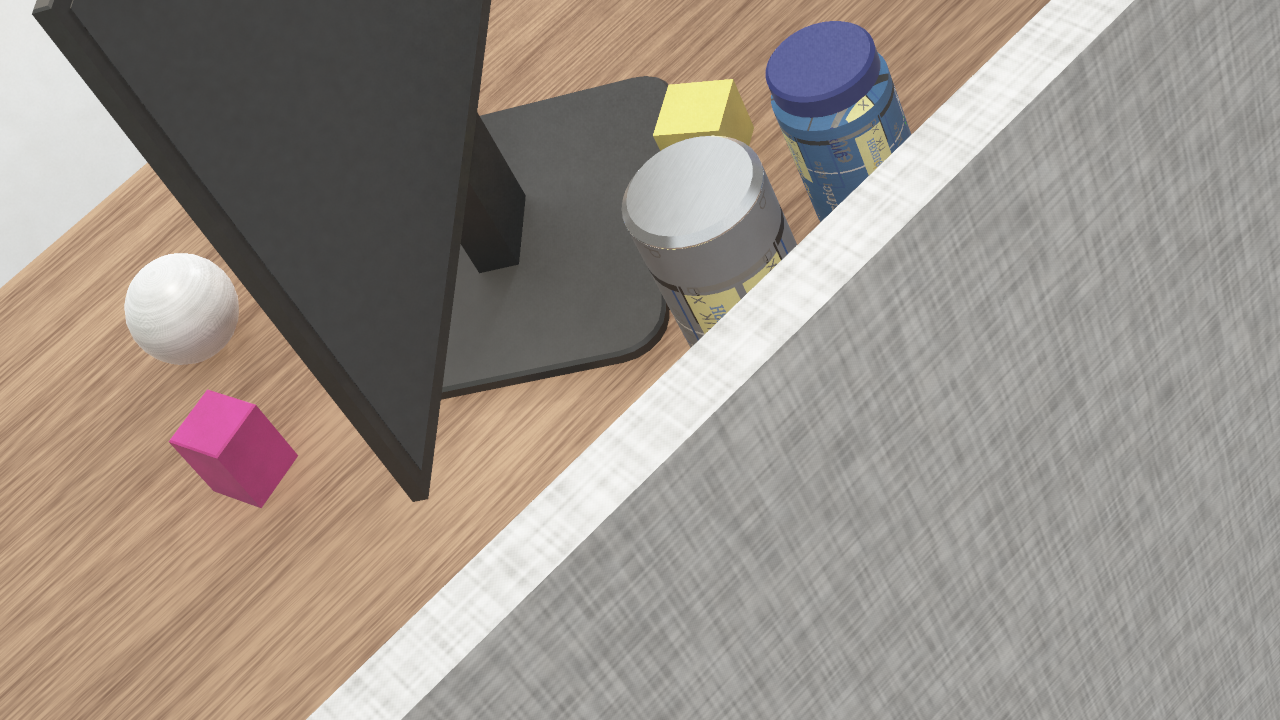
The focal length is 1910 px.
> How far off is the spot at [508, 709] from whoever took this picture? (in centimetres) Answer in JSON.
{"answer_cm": 46}
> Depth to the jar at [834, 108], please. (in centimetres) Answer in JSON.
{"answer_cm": 95}
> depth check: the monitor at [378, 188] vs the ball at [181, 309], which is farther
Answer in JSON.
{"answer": "ball"}
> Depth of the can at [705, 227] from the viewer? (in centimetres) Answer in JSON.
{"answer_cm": 92}
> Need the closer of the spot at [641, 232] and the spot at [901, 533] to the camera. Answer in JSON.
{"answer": "spot at [901, 533]"}
